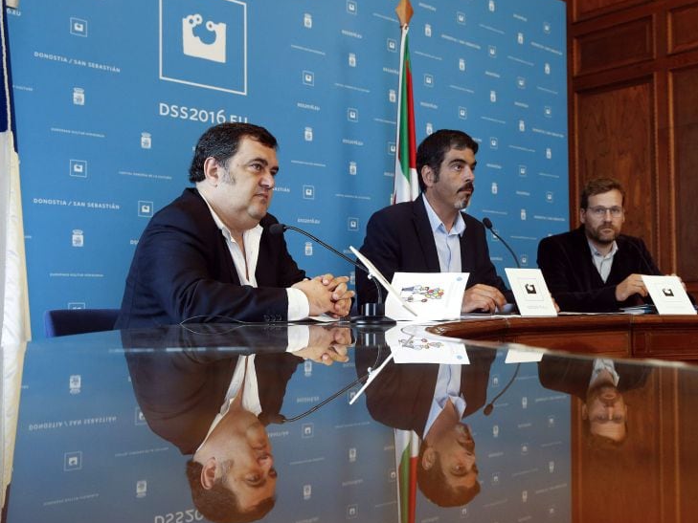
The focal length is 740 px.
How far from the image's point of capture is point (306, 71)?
14.7ft

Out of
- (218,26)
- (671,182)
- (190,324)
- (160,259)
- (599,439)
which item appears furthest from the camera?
(671,182)

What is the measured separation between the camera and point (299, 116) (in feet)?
14.5

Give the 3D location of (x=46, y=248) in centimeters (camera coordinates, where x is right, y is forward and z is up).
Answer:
(-134, 330, 6)

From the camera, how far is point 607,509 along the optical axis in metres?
0.33

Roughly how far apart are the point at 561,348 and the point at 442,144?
5.06 ft

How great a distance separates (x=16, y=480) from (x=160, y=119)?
353 cm

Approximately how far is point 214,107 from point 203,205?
5.31ft

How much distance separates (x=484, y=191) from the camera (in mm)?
5420

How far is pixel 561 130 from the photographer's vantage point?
6.20 metres

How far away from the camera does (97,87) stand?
352 cm

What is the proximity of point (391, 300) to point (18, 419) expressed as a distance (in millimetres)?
1689

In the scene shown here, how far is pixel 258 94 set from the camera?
422 centimetres

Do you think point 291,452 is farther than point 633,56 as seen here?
No

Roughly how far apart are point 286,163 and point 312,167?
200 mm

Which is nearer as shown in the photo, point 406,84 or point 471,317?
point 471,317

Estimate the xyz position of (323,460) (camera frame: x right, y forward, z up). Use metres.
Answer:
(-0.02, 0.43, -0.12)

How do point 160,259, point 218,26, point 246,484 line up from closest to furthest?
1. point 246,484
2. point 160,259
3. point 218,26

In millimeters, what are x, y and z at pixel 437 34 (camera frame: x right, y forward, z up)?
(624, 5261, 1607)

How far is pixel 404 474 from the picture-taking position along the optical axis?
391 millimetres

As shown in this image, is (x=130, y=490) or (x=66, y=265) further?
(x=66, y=265)

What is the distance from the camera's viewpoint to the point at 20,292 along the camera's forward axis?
3000 mm

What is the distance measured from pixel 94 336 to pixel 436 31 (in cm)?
425
